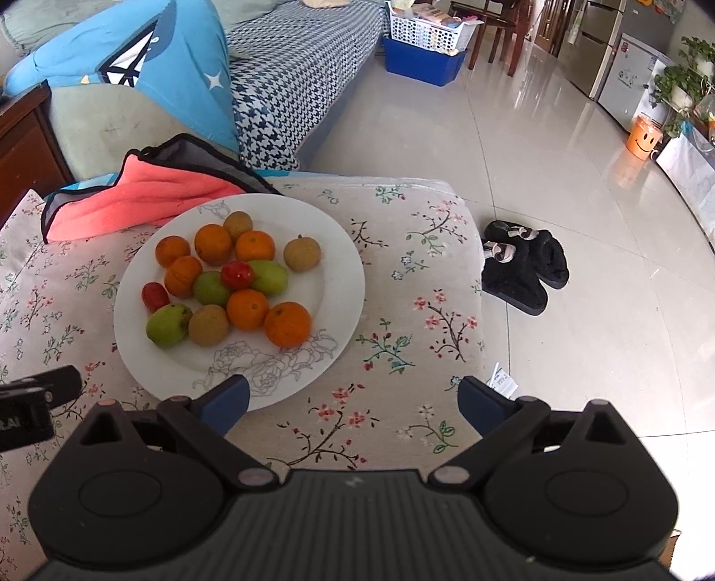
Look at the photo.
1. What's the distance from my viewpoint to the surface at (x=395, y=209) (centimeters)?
Roughly 32 centimetres from the viewpoint.
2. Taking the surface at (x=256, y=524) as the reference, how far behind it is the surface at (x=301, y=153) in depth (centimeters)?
Close to 62 centimetres.
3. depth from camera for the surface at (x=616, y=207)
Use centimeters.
95 centimetres or so.
